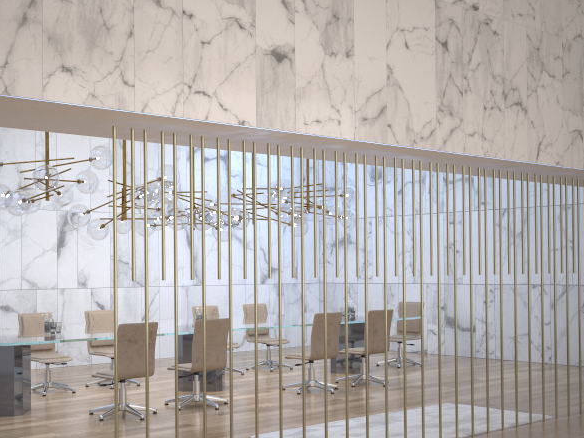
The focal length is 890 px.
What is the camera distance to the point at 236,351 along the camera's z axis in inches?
644

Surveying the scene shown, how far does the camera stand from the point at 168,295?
15315mm

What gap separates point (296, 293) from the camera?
17.5m

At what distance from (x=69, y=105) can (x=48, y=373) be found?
6.59m

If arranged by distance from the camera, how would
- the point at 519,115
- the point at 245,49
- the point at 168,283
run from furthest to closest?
1. the point at 168,283
2. the point at 519,115
3. the point at 245,49

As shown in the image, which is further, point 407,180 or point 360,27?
point 407,180

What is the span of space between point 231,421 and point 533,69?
14.9ft

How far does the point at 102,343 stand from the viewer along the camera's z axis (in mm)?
11779

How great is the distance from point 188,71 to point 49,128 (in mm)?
1056

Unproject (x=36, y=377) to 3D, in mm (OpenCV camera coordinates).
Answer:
(-3672, 2280, 12410)

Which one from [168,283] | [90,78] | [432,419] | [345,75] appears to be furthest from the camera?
[168,283]

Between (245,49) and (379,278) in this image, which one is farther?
(379,278)

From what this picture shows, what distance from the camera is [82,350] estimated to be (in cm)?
1404

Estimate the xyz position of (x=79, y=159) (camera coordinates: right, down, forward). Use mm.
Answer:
(-3443, -970, 14197)

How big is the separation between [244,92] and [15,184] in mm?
8351

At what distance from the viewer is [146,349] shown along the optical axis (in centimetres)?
566

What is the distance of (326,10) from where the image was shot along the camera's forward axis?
6.61 meters

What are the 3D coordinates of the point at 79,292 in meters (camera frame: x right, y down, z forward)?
(-3.43, 1.18, 14.06)

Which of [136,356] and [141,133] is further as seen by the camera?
[136,356]

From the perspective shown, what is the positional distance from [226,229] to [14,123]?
5226mm

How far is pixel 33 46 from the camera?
4.90 metres

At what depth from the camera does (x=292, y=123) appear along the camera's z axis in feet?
20.7

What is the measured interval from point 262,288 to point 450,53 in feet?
32.2
